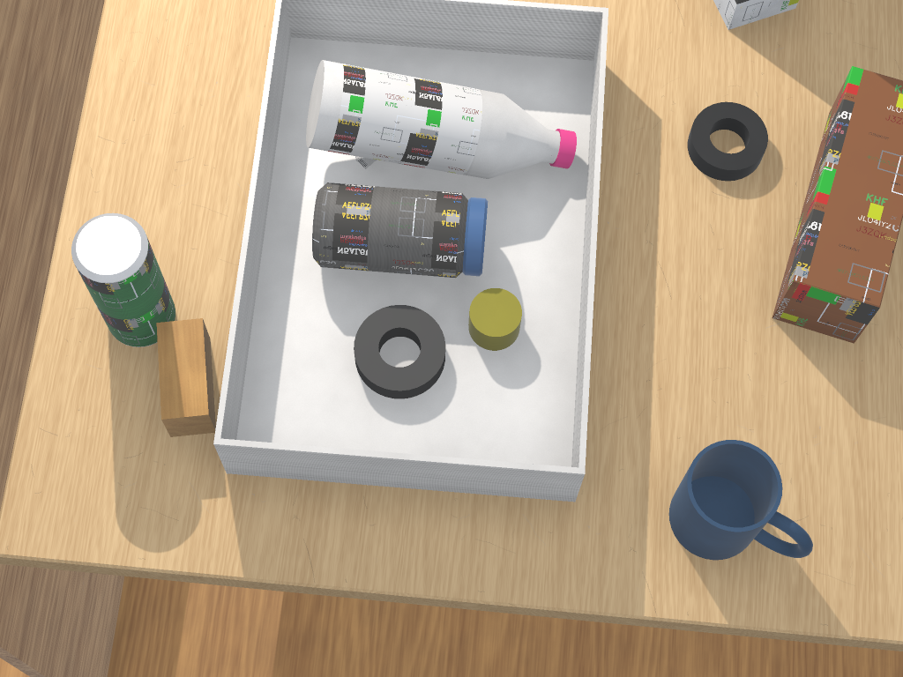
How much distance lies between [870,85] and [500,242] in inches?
12.19

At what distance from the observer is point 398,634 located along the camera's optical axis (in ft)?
6.494

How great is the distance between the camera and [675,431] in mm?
1169

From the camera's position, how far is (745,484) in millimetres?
1137

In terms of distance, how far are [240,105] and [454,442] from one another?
337mm

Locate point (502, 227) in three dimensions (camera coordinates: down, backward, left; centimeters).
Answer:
(-8.7, -122.4, -4.0)

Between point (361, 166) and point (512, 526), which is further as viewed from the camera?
point (361, 166)

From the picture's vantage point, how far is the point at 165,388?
1130mm

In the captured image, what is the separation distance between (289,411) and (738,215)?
1.274ft

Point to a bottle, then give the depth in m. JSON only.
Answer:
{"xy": [428, 123], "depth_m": 1.169}

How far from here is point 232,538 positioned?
113.4cm

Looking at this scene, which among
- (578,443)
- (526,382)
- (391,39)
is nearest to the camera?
(578,443)

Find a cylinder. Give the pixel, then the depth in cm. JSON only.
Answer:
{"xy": [495, 319], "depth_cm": 116.4}

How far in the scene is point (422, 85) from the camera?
1.178m

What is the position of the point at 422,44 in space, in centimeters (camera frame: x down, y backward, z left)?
(-24.3, -127.7, 2.4)

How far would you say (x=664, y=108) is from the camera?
1.267 m

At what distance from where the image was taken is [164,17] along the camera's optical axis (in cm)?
129.2

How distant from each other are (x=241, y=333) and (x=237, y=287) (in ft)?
0.120
